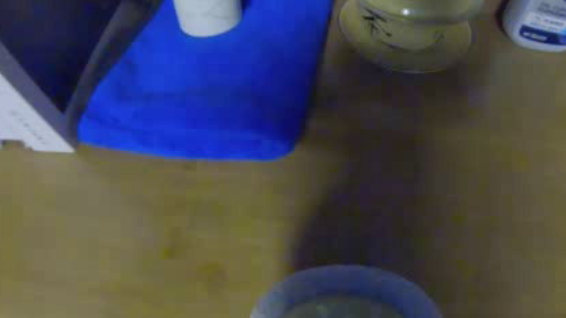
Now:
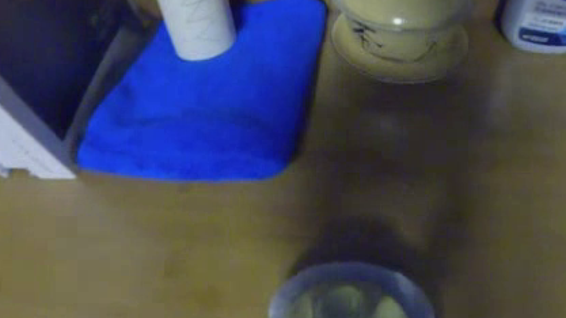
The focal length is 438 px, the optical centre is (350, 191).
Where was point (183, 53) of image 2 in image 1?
[189, 29]
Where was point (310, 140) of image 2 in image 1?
[314, 123]
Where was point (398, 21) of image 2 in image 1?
[407, 11]
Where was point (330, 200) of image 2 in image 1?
[332, 183]
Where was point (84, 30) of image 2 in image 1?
[88, 2]
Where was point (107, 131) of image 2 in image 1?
[110, 105]
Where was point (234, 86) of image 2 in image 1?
[240, 65]
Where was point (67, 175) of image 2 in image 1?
[64, 149]
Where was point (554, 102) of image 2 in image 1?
[548, 99]
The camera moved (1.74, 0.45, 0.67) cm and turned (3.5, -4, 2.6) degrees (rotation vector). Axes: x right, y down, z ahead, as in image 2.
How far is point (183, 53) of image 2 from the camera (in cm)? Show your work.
In image 1: (189, 29)
Lens distortion: too large to triangulate
Estimated depth ≈ 25.8 cm
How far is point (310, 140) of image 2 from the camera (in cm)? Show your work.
In image 1: (314, 123)
Lens distortion: too large to triangulate
Estimated depth ≈ 24.2 cm
